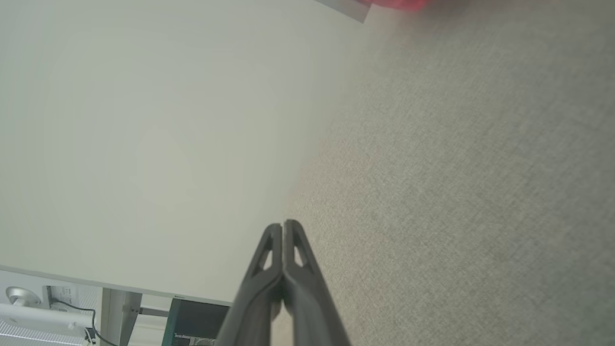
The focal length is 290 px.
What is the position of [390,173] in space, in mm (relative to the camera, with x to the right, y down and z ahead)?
(63, 1, 233)

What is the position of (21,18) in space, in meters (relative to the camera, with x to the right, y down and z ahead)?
(-0.585, -0.320, 0.557)

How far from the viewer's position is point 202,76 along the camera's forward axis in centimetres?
66.4

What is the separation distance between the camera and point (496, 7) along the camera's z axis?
189mm

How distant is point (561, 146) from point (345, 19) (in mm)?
611

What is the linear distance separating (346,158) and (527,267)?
19.6 cm

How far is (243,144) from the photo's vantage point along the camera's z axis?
738 millimetres

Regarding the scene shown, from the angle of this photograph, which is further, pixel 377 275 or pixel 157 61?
pixel 157 61

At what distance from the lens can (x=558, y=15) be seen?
153mm

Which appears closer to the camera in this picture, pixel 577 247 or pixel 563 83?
pixel 577 247

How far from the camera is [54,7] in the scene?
567mm

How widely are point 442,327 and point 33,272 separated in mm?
1139

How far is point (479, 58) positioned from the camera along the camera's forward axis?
0.621 ft

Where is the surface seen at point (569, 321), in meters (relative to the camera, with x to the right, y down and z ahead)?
(0.100, 0.056, 0.111)

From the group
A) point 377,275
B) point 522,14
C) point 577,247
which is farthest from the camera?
point 377,275

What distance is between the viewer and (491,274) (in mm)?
141

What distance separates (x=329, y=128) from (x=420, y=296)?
0.25 m

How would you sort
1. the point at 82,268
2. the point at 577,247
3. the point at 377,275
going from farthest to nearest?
the point at 82,268 > the point at 377,275 > the point at 577,247

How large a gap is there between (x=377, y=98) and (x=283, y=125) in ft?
1.53

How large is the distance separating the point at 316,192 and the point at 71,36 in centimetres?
64.3

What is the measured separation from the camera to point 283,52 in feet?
2.19

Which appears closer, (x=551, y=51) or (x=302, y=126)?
(x=551, y=51)

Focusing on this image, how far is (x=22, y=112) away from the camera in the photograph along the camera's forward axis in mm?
621
